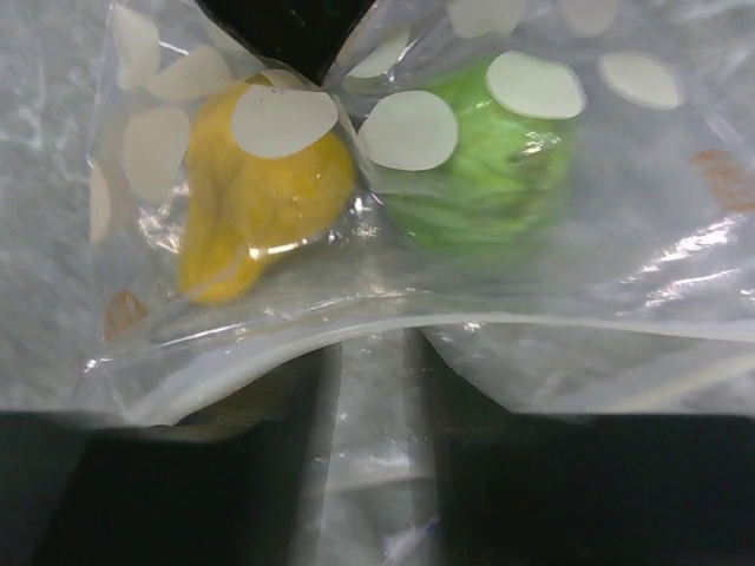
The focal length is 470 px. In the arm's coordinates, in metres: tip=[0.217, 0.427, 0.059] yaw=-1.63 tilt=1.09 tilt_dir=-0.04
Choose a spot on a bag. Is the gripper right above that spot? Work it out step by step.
Bag: pixel (540, 164)
Going straight down, the gripper lands at: (380, 348)
Gap right in the picture ~ 0.054 m
Gap up in the picture ~ 0.051 m
Picture right, in the arm's axes = (cos(yaw), sin(yaw)) = (cos(-1.63), sin(-1.63)) = (-0.059, -0.998)
Picture up, in the arm's axes = (-sin(yaw), cos(yaw)) = (0.998, -0.059)
Move = gap right * picture right + gap up * picture up = 0.054 * (-0.059, -0.998) + 0.051 * (0.998, -0.059) = (0.048, -0.057) m
Target = tip + move = (0.217, 0.427) + (0.048, -0.057) = (0.265, 0.370) m
Length of the move = sqrt(0.048**2 + (-0.057)**2) = 0.075 m
Lined up (within 0.02 m)? 0.075 >= 0.02, so no
